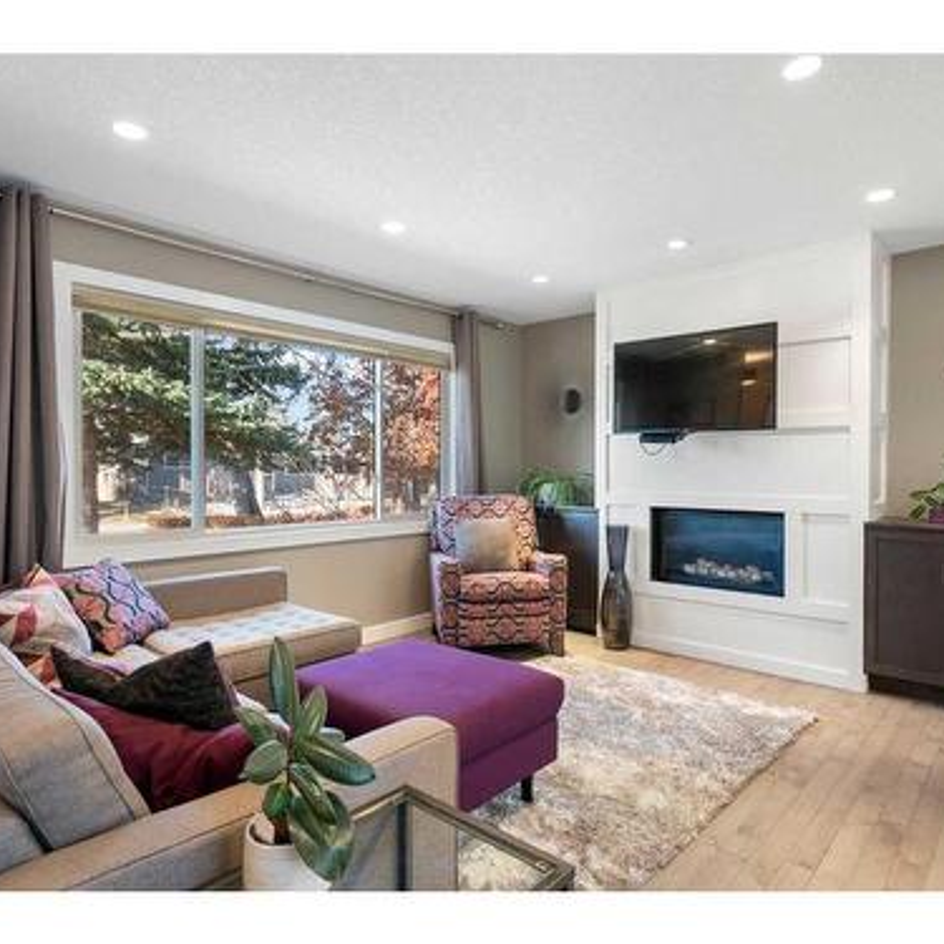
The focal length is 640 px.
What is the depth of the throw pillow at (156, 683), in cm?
133.5
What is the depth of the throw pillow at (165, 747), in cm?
121.3
